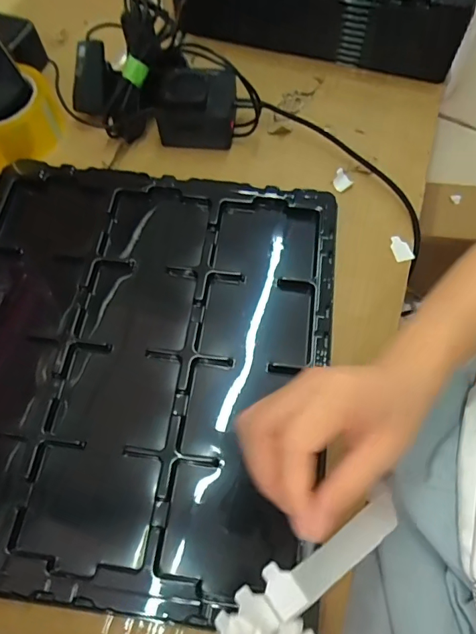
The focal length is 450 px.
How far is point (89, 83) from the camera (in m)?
0.493
